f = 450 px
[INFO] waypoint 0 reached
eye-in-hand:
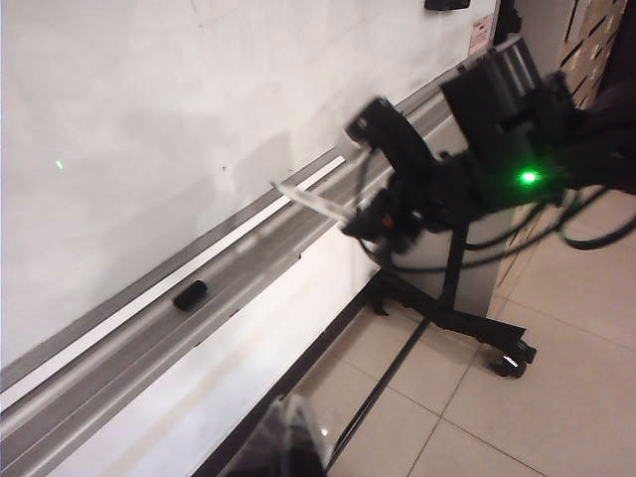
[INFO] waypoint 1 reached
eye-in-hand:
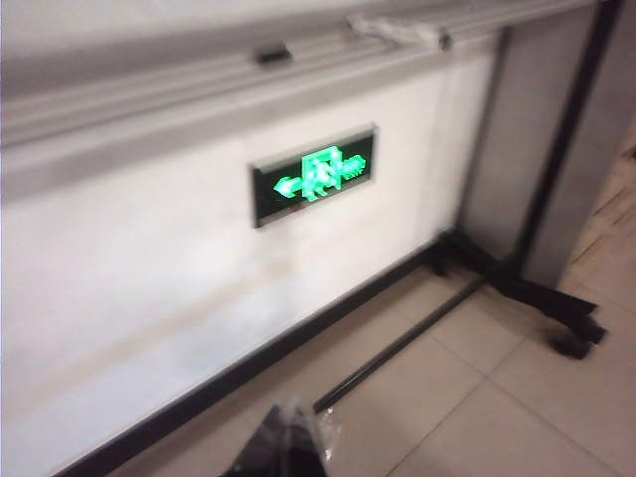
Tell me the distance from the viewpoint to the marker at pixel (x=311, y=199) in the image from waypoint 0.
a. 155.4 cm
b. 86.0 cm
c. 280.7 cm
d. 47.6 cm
d.
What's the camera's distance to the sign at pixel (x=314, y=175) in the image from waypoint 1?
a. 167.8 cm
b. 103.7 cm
b.
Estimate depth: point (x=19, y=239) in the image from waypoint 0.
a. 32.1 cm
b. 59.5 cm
a.
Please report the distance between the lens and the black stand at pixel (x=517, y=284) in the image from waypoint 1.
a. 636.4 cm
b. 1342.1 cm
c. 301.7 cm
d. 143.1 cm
d.
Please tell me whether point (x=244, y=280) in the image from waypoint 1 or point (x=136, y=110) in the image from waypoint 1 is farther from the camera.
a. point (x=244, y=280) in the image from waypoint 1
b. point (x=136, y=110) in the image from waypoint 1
a.
